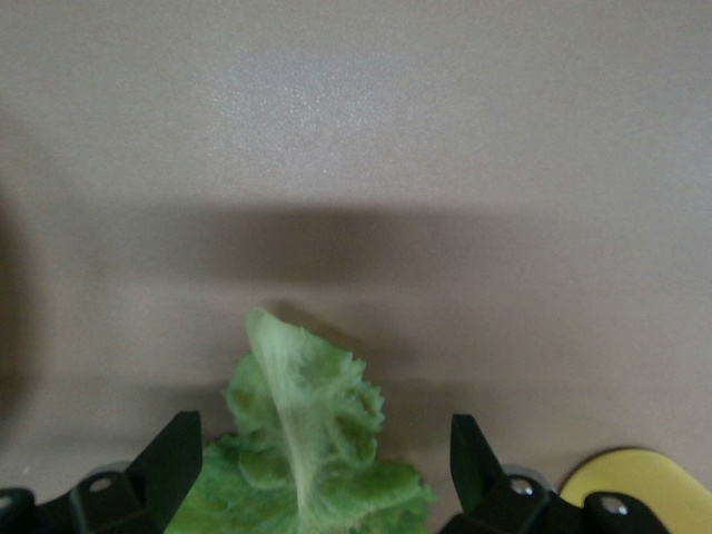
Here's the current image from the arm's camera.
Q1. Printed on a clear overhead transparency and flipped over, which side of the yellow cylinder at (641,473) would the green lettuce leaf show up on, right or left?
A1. right

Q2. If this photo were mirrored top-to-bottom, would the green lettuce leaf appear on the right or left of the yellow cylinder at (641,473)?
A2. left

